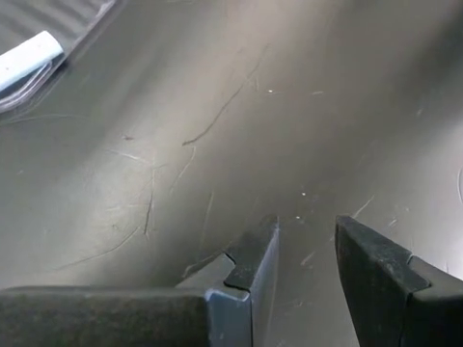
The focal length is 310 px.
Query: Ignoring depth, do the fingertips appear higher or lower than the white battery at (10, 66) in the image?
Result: lower
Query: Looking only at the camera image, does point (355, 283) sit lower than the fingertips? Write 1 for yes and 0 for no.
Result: 1
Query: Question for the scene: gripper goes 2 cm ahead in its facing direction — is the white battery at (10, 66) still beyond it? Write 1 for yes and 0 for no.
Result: 1
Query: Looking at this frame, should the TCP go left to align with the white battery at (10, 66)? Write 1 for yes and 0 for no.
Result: 1
